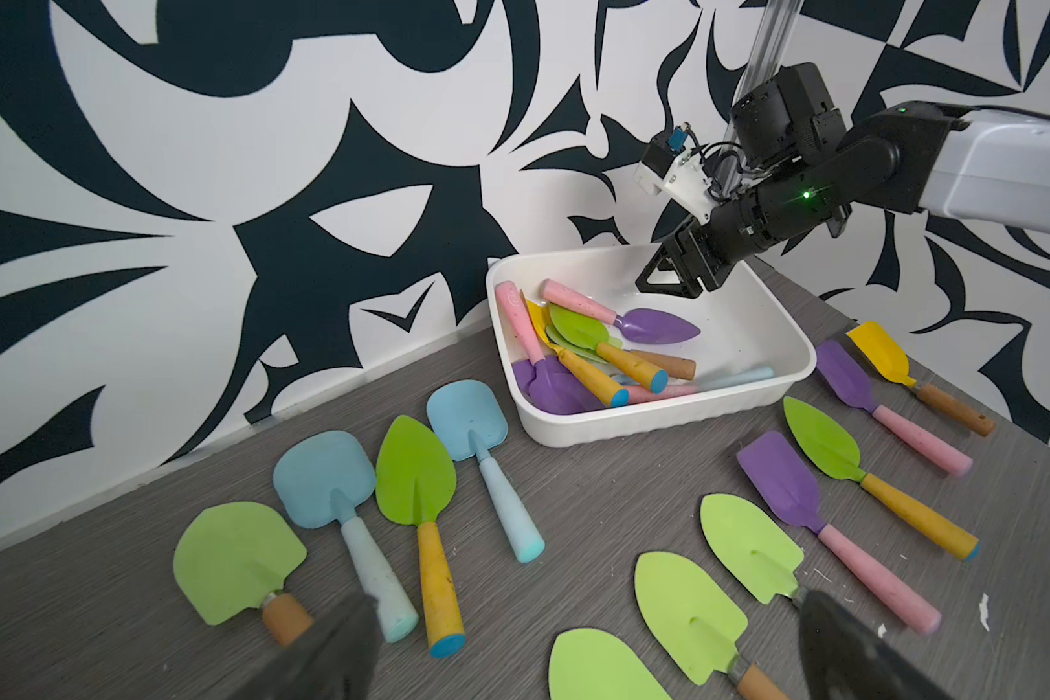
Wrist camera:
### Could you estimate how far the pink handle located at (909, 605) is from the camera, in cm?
36.8cm

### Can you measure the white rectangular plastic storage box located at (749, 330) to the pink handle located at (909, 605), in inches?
12.7in

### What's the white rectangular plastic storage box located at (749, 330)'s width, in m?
0.350m

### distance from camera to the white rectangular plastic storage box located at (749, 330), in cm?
58.0cm

